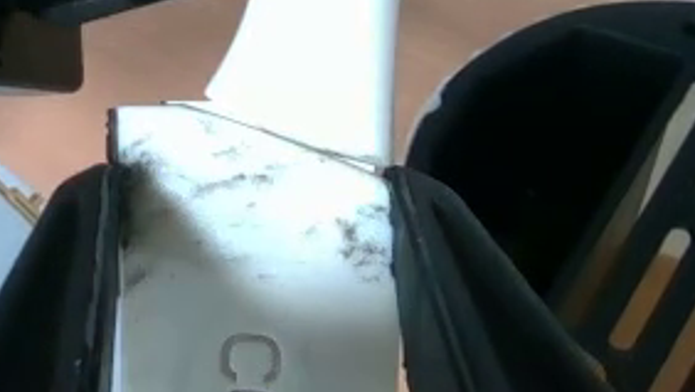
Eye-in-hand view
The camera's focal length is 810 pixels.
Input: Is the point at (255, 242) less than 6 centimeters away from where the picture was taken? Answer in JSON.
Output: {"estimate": false}
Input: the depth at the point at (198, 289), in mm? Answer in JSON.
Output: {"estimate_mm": 123}
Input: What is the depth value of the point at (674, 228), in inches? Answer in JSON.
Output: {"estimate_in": 10.1}
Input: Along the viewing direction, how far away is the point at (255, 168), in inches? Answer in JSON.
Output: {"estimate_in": 4.9}
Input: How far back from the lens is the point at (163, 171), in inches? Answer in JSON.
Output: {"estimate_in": 4.9}
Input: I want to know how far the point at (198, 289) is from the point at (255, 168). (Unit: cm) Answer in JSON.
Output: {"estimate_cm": 2.1}
